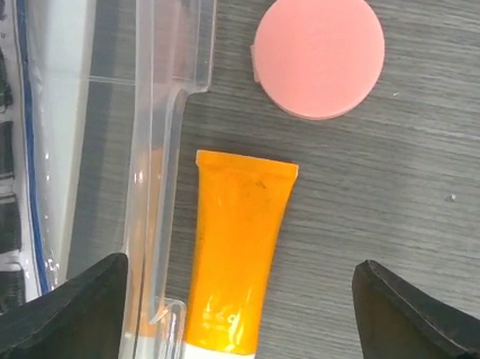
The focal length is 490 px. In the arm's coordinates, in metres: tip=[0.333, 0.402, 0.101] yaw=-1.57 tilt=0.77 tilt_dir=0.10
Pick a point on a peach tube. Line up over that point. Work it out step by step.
Peach tube: pixel (245, 184)
Where the gripper would land: (258, 236)
Error right in the image ≈ -0.005 m
Error up in the image ≈ 0.023 m
Image right, in the arm's axes = (cos(yaw), sin(yaw)) = (cos(-1.57), sin(-1.57)) = (0.001, -1.000)
Image up, in the arm's axes = (-sin(yaw), cos(yaw)) = (1.000, 0.001)
Move = error right · image right + error up · image up = -0.005 · (0.001, -1.000) + 0.023 · (1.000, 0.001) = (0.023, 0.005) m
Goal = tip + move = (0.333, 0.402) + (0.023, 0.005) = (0.356, 0.407) m
Length of the move = √(0.023² + 0.005²) = 0.024 m
Lined up before moving (within 0.02 m)? 0.024 ≥ 0.02, so no
